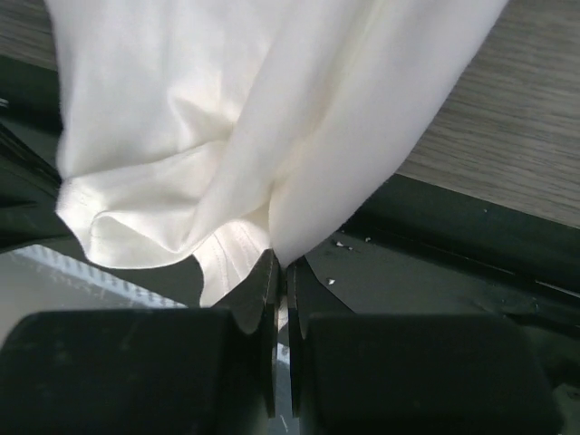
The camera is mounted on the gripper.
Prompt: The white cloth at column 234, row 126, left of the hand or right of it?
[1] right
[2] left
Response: 2

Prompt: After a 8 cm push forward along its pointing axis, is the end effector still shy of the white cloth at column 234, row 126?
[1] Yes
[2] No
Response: 2

